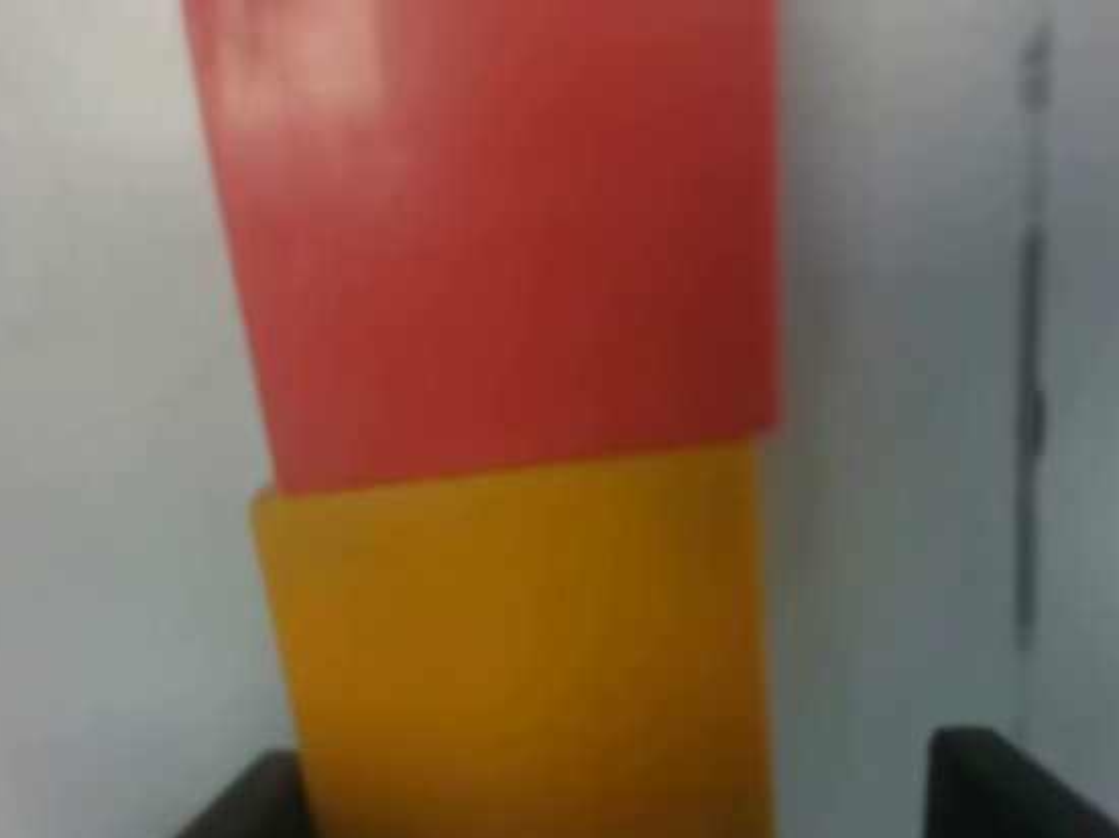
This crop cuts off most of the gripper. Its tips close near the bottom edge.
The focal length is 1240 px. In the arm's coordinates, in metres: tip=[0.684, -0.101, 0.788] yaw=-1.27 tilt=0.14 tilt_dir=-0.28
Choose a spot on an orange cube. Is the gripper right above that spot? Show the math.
Orange cube: pixel (529, 672)
Where the gripper would land: (599, 798)
Gap right in the image ≈ -0.008 m
Gap up in the image ≈ 0.021 m
Image right, in the arm's axes = (cos(yaw), sin(yaw)) = (cos(-1.27), sin(-1.27)) = (0.296, -0.955)
Image up, in the arm's axes = (-sin(yaw), cos(yaw)) = (0.955, 0.296)
Move = gap right × image right + gap up × image up = -0.008 × (0.296, -0.955) + 0.021 × (0.955, 0.296) = (0.018, 0.014) m
Goal = tip + move = (0.684, -0.101) + (0.018, 0.014) = (0.702, -0.087) m
Length of the move = √(0.018² + 0.014²) = 0.023 m
Lined up (within 0.02 m)? 0.023 ≥ 0.02, so no
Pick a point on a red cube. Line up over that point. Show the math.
Red cube: pixel (489, 224)
Where the gripper would land: (599, 798)
Gap right in the image ≈ -0.011 m
Gap up in the image ≈ 0.056 m
Image right, in the arm's axes = (cos(yaw), sin(yaw)) = (cos(-1.27), sin(-1.27)) = (0.296, -0.955)
Image up, in the arm's axes = (-sin(yaw), cos(yaw)) = (0.955, 0.296)
Move = gap right × image right + gap up × image up = -0.011 × (0.296, -0.955) + 0.056 × (0.955, 0.296) = (0.050, 0.027) m
Goal = tip + move = (0.684, -0.101) + (0.050, 0.027) = (0.734, -0.074) m
Length of the move = √(0.050² + 0.027²) = 0.057 m
Lined up before moving (within 0.02 m)? 0.057 ≥ 0.02, so no
